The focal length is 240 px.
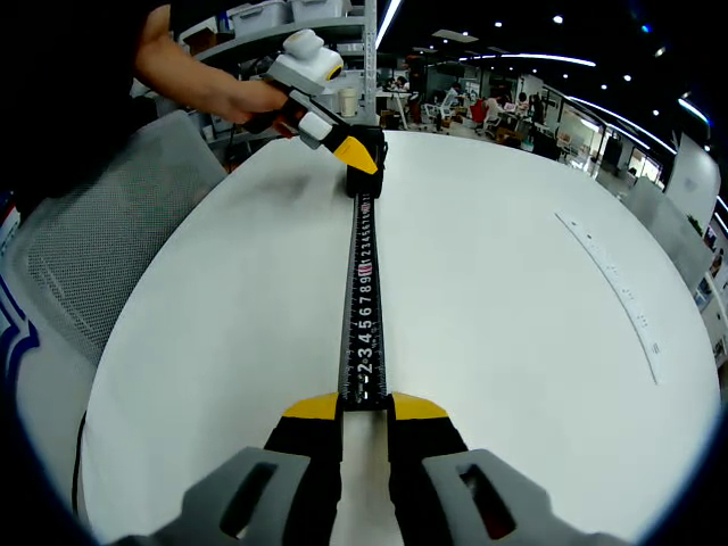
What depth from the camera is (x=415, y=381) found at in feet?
0.44

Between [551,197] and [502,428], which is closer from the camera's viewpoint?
[502,428]

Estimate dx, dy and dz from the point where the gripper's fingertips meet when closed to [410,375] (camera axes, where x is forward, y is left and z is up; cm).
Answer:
(1.1, -2.1, 0.4)

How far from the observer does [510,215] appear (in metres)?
0.27

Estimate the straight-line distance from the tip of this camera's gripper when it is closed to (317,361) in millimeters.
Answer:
42

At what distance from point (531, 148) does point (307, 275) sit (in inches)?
195.87

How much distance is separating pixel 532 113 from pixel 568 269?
5497mm

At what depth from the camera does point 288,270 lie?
0.651 feet

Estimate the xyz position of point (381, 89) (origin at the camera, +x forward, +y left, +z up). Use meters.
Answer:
(3.226, -0.227, 3.382)

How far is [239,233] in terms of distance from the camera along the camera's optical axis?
24.0 centimetres

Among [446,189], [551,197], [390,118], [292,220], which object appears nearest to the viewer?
[292,220]

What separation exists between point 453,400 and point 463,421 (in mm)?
15

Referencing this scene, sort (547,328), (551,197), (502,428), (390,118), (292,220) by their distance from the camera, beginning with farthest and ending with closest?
1. (390,118)
2. (551,197)
3. (292,220)
4. (547,328)
5. (502,428)

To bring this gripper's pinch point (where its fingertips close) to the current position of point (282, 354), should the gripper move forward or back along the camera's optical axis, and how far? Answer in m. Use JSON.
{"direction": "forward", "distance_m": 0.020}

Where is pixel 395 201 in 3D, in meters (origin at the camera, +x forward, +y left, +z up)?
(0.280, -0.032, 0.097)

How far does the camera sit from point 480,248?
0.726 feet

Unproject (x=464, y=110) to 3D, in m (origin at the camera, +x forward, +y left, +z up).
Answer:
(3.821, -2.017, 3.593)

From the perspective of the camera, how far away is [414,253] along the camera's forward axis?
21.4 cm

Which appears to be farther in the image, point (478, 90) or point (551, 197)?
point (478, 90)

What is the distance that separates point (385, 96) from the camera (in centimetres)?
307.2

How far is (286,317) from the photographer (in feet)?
0.54

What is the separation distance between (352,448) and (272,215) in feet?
0.83

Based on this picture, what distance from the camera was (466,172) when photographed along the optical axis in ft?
1.22

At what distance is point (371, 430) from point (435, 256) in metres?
0.15

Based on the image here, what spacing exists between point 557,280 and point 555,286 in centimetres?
1.2

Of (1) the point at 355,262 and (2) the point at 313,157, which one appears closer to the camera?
(1) the point at 355,262

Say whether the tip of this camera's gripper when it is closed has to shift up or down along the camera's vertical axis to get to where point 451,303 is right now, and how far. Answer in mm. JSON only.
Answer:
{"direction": "up", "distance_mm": 45}
